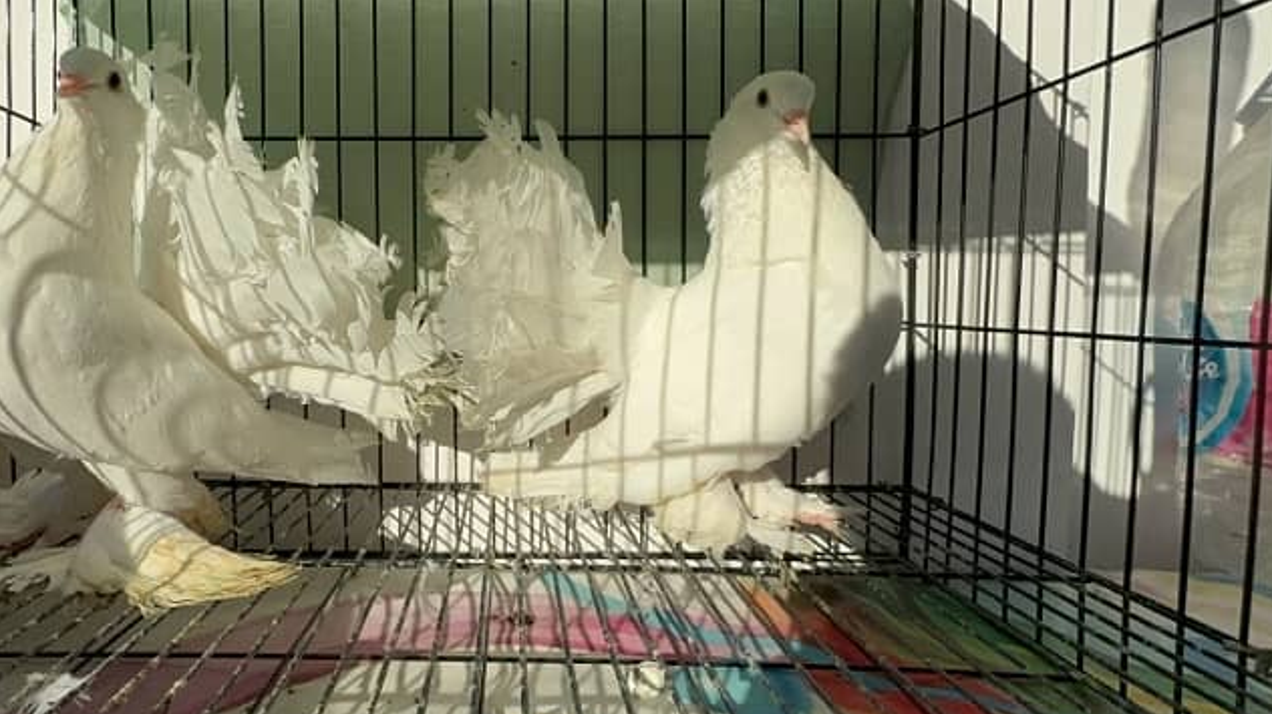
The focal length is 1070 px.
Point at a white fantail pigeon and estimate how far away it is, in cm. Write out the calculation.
Pixel: (99, 359)
Edge pixels: (3, 169), (224, 596)
Size in pixels = sqrt((224 - 3)**2 + (596 - 169)**2) = 481 px
True size ~ 24.9 cm
Distance from the camera = focal length * true size / size in pixels = 1070 * 24.9 / 481 = 55.4 cm
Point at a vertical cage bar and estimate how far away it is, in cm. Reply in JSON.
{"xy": [910, 250], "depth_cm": 71.6}
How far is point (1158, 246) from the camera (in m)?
0.623
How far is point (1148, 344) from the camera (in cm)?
61.1
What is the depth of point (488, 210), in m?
0.663
